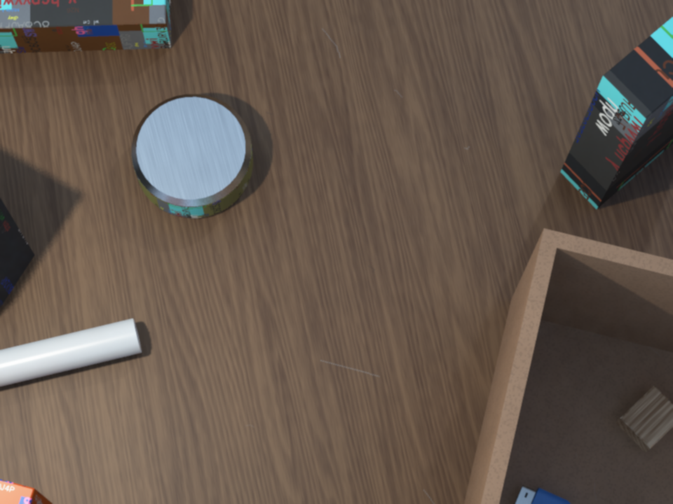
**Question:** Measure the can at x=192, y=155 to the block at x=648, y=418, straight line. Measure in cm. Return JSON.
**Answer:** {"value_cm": 36.5}

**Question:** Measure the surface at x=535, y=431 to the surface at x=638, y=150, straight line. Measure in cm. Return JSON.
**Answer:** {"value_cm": 20.6}

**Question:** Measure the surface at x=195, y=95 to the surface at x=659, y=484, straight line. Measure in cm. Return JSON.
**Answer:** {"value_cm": 42.3}

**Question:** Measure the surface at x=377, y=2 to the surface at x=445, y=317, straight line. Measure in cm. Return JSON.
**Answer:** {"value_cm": 24.8}

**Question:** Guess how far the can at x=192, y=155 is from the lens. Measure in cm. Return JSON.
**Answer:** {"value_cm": 112.7}

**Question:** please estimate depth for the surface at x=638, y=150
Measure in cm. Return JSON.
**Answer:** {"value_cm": 106.8}

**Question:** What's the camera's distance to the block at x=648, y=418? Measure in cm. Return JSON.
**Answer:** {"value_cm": 109.2}

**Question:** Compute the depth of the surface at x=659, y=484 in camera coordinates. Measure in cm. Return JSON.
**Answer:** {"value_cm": 109.8}

